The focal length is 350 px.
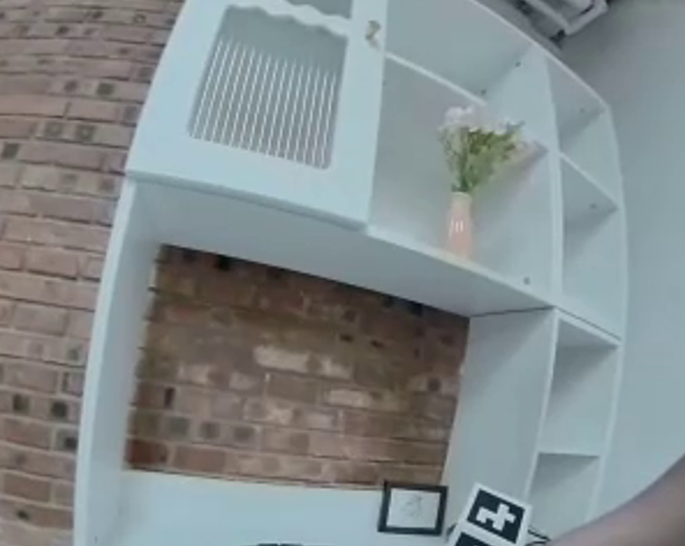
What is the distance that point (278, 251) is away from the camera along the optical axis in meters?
0.595

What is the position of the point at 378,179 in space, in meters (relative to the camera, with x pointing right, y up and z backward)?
(0.082, 0.211, -0.818)

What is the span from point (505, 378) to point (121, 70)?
3.566 ft

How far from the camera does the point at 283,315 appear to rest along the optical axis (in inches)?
28.86

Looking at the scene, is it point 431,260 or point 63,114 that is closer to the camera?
point 431,260

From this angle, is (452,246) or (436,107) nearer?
(452,246)

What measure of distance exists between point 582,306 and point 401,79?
1.765 feet

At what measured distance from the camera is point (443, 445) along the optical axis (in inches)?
32.86

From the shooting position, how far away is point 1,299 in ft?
1.664

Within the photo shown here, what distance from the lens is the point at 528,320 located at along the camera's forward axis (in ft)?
2.224

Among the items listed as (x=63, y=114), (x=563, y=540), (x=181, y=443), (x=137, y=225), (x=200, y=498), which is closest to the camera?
(x=563, y=540)

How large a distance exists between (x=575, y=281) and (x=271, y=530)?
0.940 m

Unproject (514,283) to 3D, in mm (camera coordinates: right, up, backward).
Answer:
(289, -8, -587)

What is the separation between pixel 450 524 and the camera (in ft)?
2.117

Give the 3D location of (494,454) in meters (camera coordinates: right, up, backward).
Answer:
(0.322, -0.346, -0.632)

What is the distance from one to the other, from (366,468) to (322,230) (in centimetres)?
57.3

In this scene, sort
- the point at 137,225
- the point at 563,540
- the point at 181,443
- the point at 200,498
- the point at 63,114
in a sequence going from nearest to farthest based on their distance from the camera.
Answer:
the point at 563,540 → the point at 137,225 → the point at 200,498 → the point at 181,443 → the point at 63,114

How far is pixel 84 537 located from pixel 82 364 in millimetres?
386

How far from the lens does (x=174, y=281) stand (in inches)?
25.90

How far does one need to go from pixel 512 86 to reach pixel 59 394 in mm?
1243

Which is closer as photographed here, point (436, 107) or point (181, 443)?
point (181, 443)

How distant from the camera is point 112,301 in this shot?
346mm

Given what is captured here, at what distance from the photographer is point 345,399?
2.464ft
